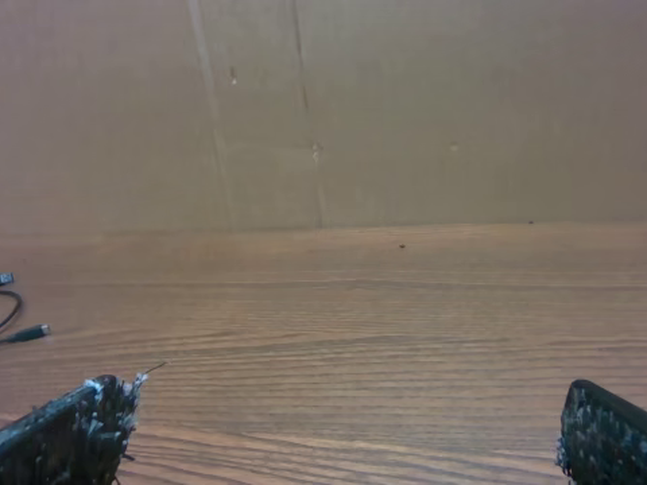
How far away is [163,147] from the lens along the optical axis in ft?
2.215

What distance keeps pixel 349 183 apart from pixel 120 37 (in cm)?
37.6

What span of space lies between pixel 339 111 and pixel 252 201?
0.194m

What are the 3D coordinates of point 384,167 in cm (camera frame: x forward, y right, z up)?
(60.6, 8.6, 10.5)

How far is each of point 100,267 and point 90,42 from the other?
0.318 metres

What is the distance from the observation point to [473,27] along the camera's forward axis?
50.9cm

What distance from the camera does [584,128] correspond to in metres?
0.524

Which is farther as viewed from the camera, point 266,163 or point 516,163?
point 266,163

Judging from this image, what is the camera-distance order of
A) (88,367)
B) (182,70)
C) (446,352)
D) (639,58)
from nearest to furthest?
(446,352)
(88,367)
(639,58)
(182,70)

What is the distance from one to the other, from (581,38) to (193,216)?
590mm

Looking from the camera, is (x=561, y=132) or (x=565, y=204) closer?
(x=561, y=132)

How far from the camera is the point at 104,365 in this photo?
43.1 centimetres

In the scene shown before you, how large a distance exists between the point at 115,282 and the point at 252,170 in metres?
0.241

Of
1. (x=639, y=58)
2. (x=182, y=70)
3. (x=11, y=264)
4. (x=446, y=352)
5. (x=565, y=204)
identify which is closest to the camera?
(x=446, y=352)

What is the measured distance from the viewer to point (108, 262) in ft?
2.156

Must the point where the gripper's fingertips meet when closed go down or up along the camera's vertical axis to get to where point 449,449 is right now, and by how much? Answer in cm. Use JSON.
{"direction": "down", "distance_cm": 10.6}

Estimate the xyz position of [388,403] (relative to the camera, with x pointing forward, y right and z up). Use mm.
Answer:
(335, 51, -125)

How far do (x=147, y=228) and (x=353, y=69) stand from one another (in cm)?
42.8

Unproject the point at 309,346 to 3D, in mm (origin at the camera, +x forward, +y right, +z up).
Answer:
(411, -13, -98)

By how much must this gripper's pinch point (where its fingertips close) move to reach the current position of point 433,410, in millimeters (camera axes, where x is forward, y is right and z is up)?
(229, 77, -92)

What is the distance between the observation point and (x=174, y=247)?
0.672 metres

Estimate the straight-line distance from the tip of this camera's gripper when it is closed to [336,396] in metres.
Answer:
0.270

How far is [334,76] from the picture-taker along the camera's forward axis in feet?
1.875

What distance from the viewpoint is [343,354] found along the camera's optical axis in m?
0.394

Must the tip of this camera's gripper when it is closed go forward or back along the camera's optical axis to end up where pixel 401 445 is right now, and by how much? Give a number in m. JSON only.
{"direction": "forward", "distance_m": 0.205}

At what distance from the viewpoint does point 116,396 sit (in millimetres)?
88

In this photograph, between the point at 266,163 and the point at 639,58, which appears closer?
the point at 639,58
